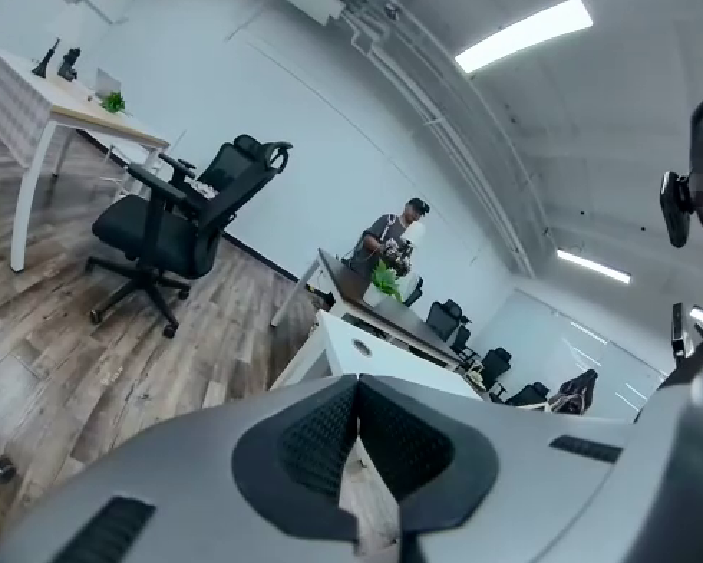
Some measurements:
### Does the spot at pixel <203, 191> sit beyond the 4 meters mark from the camera? Return JSON.
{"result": false}

### The spot at pixel <237, 142> is how far from the camera, in m? Return JSON.
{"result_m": 1.9}

### Quick one: depth of the spot at pixel <299, 86>, in m? Return JSON.
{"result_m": 2.1}

